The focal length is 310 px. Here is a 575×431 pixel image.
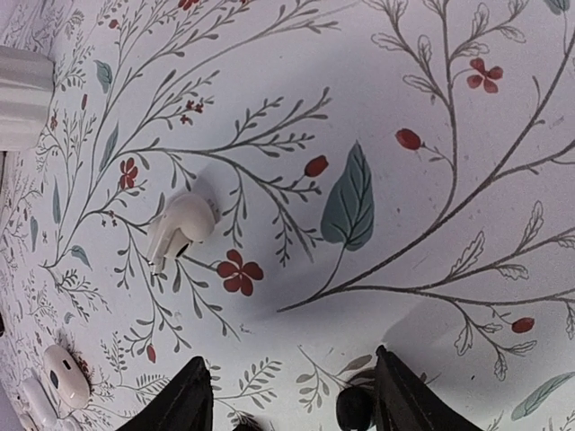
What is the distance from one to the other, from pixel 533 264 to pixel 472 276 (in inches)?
0.83

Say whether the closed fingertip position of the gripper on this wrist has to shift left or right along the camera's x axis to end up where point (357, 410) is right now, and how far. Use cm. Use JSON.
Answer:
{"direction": "right", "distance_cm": 2.3}

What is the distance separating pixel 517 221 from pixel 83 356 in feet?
0.874

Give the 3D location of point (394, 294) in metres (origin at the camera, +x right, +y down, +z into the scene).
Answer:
(0.034, 0.026, 0.091)

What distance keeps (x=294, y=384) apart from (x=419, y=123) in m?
0.104

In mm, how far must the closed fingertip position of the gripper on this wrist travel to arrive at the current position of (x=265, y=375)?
26

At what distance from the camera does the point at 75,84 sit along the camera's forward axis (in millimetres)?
154

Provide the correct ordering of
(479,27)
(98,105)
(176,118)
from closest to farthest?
1. (479,27)
2. (176,118)
3. (98,105)

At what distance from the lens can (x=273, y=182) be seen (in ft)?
0.343

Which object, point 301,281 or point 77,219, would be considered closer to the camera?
point 301,281

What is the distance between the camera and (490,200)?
0.078 meters

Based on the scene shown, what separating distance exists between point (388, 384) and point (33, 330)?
0.334 meters

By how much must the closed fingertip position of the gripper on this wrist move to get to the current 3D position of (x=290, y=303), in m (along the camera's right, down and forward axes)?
(-0.001, -0.021, 0.012)

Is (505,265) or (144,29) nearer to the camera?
(505,265)

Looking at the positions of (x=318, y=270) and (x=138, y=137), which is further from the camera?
(x=138, y=137)

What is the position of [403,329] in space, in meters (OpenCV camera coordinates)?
(0.037, 0.038, 0.091)

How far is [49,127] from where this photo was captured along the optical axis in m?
0.171

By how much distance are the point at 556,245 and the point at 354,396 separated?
8.5cm

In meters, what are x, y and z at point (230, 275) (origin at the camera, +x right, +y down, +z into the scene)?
(-0.022, 0.024, 0.115)

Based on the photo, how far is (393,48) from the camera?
0.085m

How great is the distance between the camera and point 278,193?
0.104 meters

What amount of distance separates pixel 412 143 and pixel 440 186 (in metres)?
0.015

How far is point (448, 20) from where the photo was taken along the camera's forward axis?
0.250 feet

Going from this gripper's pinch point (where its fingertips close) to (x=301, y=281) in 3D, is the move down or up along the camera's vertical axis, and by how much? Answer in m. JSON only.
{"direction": "up", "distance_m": 0.029}

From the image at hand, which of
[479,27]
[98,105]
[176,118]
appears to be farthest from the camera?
[98,105]

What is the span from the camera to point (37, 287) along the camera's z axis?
20.2 centimetres

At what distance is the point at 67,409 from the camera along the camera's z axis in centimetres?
21.9
